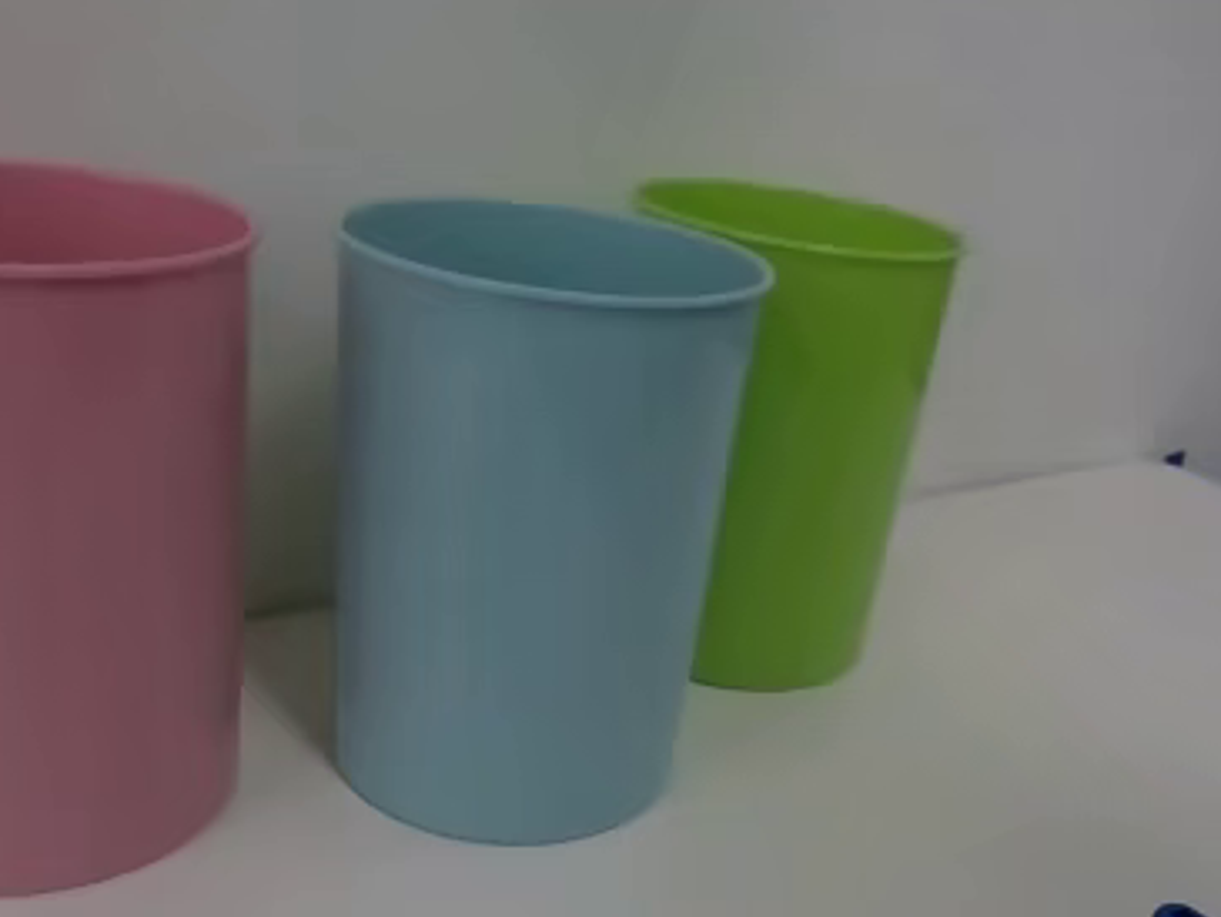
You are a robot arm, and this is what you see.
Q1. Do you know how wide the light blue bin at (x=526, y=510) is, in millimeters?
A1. 142

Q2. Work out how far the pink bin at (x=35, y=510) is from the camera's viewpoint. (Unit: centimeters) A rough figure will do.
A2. 40

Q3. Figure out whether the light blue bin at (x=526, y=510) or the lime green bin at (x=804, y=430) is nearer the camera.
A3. light blue bin

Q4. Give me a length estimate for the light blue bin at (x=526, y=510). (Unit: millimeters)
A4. 268

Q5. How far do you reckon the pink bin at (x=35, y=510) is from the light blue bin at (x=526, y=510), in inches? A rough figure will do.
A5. 6

